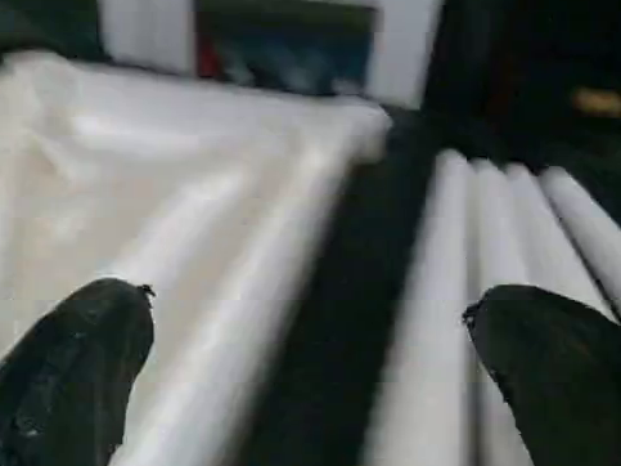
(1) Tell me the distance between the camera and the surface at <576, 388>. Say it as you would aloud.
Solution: seven centimetres
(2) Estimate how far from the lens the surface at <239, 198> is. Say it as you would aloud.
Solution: thirty-six centimetres
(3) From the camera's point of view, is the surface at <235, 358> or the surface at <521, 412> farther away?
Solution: the surface at <235, 358>
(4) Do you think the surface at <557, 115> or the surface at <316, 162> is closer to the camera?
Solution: the surface at <316, 162>
